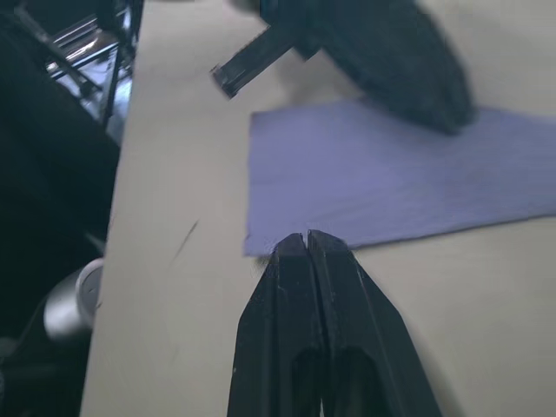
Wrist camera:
Q1. Compute the depth of point (405, 351) in camera coordinates. In centimeters, please. Digits only.
A1. 6.0

Q2. Compute the depth of point (234, 152) in camera coordinates. In centimeters, please. Digits only.
A2. 16.3

Q3. Compute the depth of point (181, 274) in camera coordinates. In centimeters, please. Digits only.
A3. 13.4

Q4. Compute the depth of point (510, 228) in camera coordinates. In centimeters, please. Digits only.
A4. 10.3

Q5. Compute the depth of point (142, 170) in camera coordinates. In centimeters, please. Digits only.
A5. 18.2

